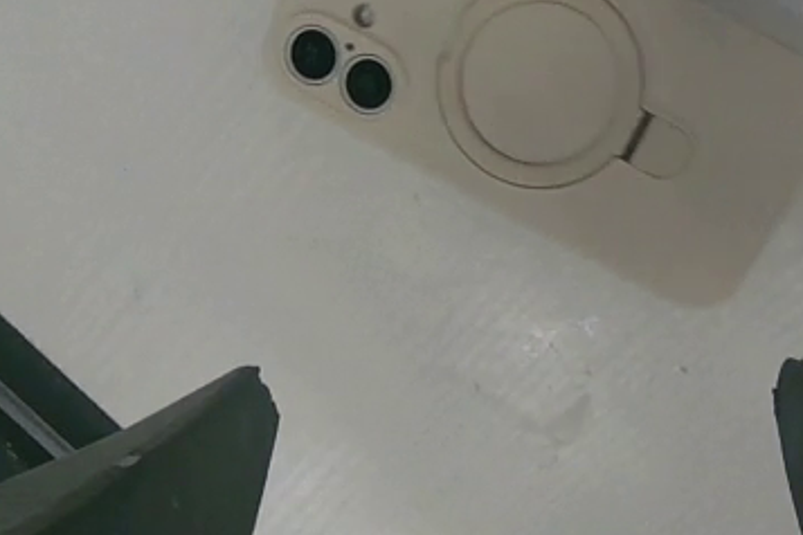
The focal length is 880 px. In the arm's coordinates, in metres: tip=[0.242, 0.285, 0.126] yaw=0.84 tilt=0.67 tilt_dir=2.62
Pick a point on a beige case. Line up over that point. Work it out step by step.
Beige case: pixel (585, 100)
Where the gripper would land: (590, 256)
Gap right in the picture ~ -0.003 m
Gap up in the picture ~ 0.045 m
Picture right, in the arm's axes = (cos(yaw), sin(yaw)) = (cos(0.84), sin(0.84)) = (0.667, 0.745)
Picture up, in the arm's axes = (-sin(yaw), cos(yaw)) = (-0.745, 0.667)
Move = gap right * picture right + gap up * picture up = -0.003 * (0.667, 0.745) + 0.045 * (-0.745, 0.667) = (-0.036, 0.028) m
Goal = tip + move = (0.242, 0.285) + (-0.036, 0.028) = (0.206, 0.313) m
Length of the move = sqrt((-0.036)**2 + 0.028**2) = 0.046 m
Lined up before moving (within 0.02 m)? 0.046 >= 0.02, so no
